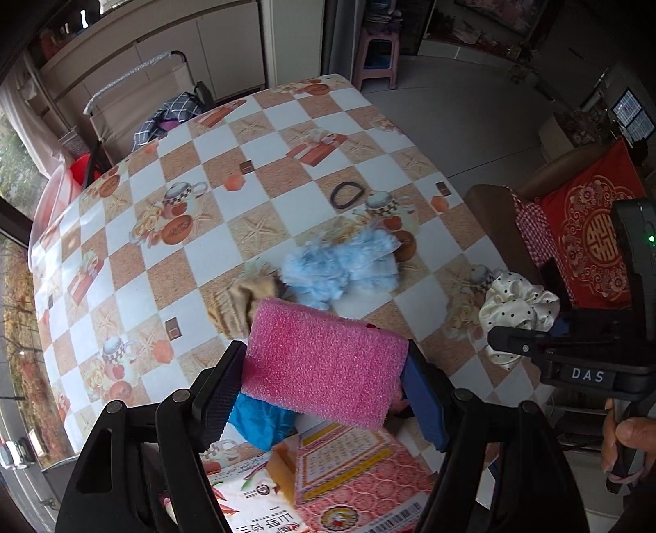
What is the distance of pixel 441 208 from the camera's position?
0.331 m

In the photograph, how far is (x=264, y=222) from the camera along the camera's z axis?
309mm

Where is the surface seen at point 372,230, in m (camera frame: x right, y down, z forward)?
(0.057, -0.055, 0.274)

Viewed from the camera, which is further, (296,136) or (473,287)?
(296,136)

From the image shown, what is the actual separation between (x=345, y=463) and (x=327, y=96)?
0.529 metres

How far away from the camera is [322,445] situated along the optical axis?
7.12 inches

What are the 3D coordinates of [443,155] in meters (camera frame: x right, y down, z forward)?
(0.640, -0.652, 1.093)

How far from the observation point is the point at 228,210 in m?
0.311

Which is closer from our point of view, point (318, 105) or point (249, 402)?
point (249, 402)

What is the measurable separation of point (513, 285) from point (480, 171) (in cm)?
131.5

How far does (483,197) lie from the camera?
0.491 metres

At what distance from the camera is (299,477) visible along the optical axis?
0.452 ft

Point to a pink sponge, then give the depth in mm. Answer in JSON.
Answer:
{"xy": [324, 358], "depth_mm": 100}

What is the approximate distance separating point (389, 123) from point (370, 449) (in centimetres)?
47.0

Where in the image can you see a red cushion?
(585,242)

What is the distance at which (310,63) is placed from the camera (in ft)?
3.147

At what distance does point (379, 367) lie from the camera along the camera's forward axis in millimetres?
99

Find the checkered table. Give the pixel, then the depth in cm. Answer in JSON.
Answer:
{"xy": [286, 173], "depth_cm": 33.2}

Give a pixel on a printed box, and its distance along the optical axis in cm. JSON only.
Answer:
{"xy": [348, 472], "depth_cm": 11.9}

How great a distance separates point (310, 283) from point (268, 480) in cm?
20.1

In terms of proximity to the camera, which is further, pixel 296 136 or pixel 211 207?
pixel 296 136
